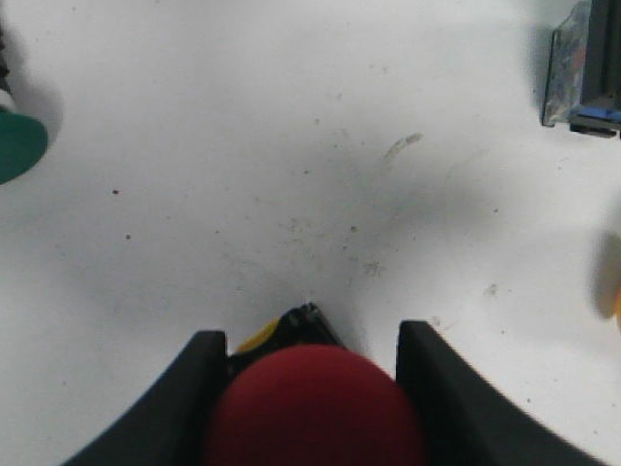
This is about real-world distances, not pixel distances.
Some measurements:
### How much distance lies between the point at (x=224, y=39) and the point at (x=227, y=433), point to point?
~13.0 cm

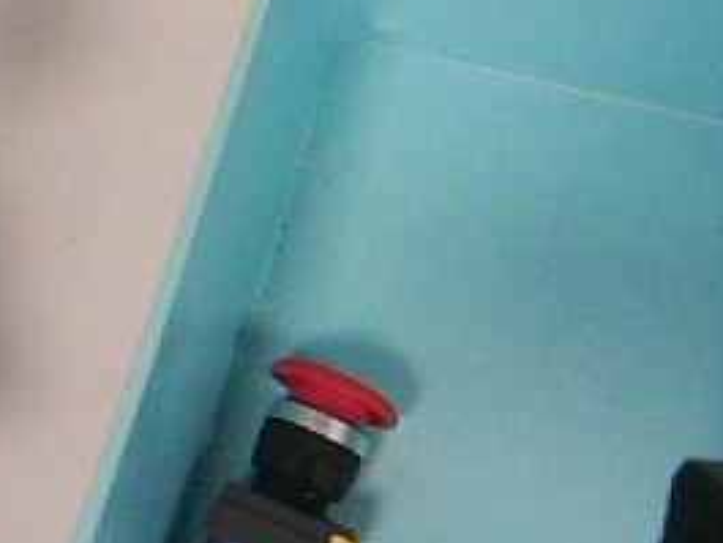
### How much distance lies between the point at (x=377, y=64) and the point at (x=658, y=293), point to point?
~11.5 cm

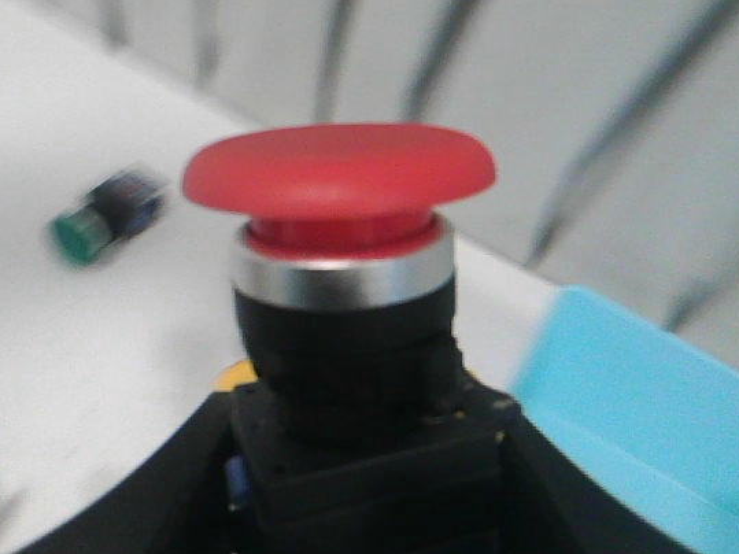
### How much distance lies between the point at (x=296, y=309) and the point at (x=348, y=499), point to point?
~2.8 cm

